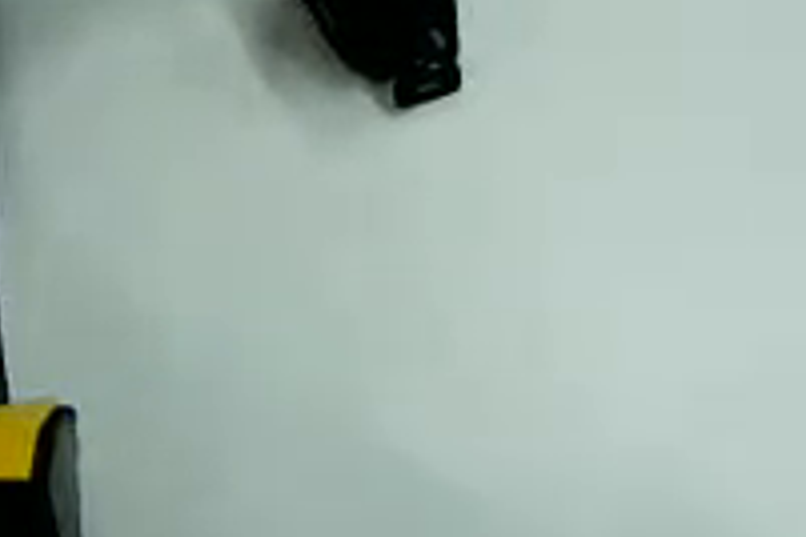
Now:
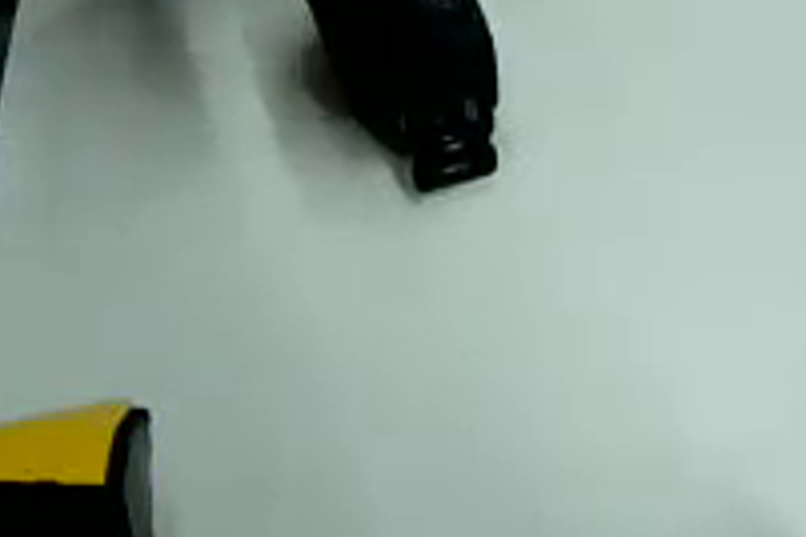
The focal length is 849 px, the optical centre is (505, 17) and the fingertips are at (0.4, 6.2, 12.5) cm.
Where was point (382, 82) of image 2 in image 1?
[360, 24]
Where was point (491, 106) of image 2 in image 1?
[453, 38]
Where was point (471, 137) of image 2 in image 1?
[441, 61]
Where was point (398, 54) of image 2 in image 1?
[371, 0]
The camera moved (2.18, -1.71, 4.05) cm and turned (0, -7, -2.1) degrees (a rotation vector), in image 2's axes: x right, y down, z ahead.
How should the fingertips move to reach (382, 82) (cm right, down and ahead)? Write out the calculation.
Match in image 1: (360, 24)
Lens distortion: small
Corrected for the turn = (360, 24) rotated by (0, 7, 2.1) degrees = (465, 21)
Parallax in x = 465 − 382 = 83 px
Pixels from centre = 465 − 505 = -40 px
Depth = (focal length × move right − pixels from centre × move ahead) ÷ parallax = (849 × 2.18 − (-40) × 4.05) ÷ 83 = (1850.82 − (-162)) ÷ 83 = 2012.82 ÷ 83 = 24.3 cm
Right of the camera = (x − centre x) × depth ÷ focal length = (382 − 505) × 24.3 ÷ 849 = -3.5 cm
Down from the camera = (y − centre y) × depth ÷ focal length = (82 − 17) × 24.3 ÷ 849 = 1.9 cm
Offset = (right, down, depth) − fingertips = (-3.5, 1.9, 24.3) − (0.4, 6.2, 12.5) = (-3.9, -4.3, 11.8) cm
Between the fingers? no
